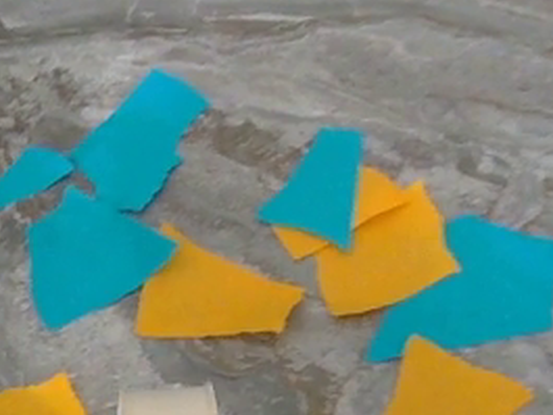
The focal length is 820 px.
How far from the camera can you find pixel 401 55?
461 millimetres

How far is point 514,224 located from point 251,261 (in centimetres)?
12.1

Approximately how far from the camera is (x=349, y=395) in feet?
1.115

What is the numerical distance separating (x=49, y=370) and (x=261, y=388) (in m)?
0.095

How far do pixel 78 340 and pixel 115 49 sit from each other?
19.7 centimetres

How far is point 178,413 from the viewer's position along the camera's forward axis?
0.112m

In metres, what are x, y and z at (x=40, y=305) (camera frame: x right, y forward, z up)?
(-0.111, 0.372, -0.046)

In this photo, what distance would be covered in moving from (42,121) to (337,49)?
170 mm

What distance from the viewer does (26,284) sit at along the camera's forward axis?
379mm

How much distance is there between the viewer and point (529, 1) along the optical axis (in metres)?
0.483

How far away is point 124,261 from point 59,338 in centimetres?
4.8

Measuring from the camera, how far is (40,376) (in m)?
0.349

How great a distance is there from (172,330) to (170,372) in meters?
0.021

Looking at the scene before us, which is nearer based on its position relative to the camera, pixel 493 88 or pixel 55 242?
pixel 55 242

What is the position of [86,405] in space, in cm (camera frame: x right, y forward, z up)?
(-8.1, 34.0, -8.5)

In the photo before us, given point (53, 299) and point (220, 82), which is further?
point (220, 82)

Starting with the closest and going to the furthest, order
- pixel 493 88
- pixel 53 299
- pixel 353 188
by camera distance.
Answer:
1. pixel 53 299
2. pixel 353 188
3. pixel 493 88

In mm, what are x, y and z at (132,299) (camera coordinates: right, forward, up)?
(-67, 372, -43)

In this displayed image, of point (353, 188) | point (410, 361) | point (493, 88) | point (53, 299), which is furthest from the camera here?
point (493, 88)

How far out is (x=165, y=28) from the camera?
490 mm

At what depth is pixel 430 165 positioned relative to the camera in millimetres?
413

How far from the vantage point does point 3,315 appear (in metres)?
0.369
